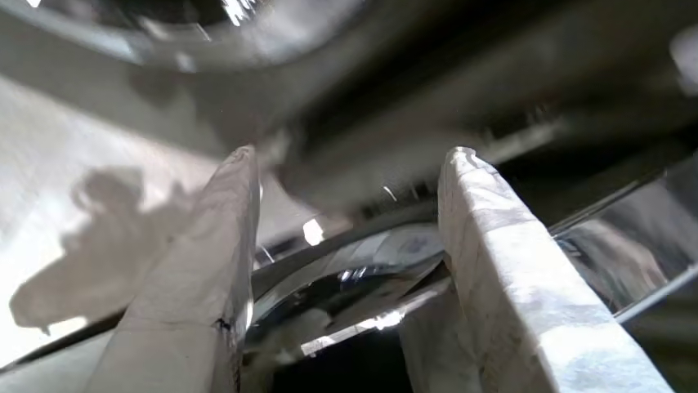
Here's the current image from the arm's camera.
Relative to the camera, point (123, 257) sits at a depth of 83 cm.
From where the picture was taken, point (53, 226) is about 80 cm away.
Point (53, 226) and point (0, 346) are 19 cm apart.
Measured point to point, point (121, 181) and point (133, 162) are 4 cm apart.
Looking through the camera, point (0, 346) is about 75 cm away.
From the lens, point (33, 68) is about 75 cm away.
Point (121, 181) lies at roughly 85 cm from the camera.
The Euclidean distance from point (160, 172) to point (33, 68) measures 25 cm.
